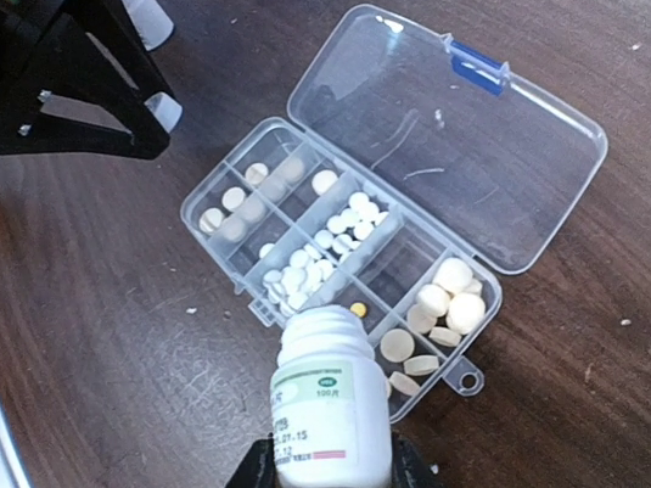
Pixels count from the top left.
Compute the depth of the organizer box at (455,155) in camera coordinates.
Answer:
17 cm
I want to know how far point (444,168) is from the camera.
Answer:
17 cm
What's the straight distance from the white bottle at (321,404) over to the organizer box at (455,155)?
Answer:
13 cm
Estimate how far point (252,411) lies from point (444,168) in the physical scene.
Answer:
13 cm
depth of point (438,82)
Answer:
19 cm
Which object lies further away from the lens, point (190,355) or the white bottle at (321,404)?
Answer:
Point (190,355)
Need depth of point (487,358) from the camera.
Answer:
14 cm
